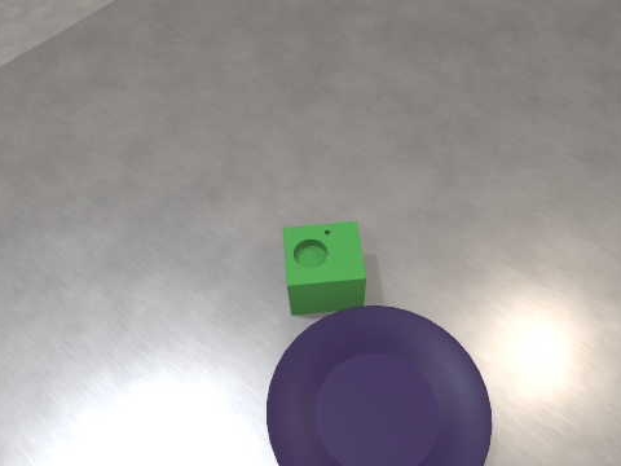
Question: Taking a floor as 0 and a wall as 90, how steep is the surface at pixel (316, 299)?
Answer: approx. 90 degrees

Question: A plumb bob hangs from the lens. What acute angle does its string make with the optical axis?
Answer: approx. 35 degrees

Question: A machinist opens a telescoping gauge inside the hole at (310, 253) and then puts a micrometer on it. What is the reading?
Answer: approx. 3.0 cm

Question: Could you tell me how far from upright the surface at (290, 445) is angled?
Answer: approx. 68 degrees

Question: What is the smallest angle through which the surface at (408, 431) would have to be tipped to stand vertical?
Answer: approx. 90 degrees

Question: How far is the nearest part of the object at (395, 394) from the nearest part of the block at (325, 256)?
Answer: approx. 0.7 cm

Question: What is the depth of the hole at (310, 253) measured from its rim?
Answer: approx. 1.1 cm

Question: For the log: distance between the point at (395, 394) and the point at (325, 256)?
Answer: approx. 13.0 cm

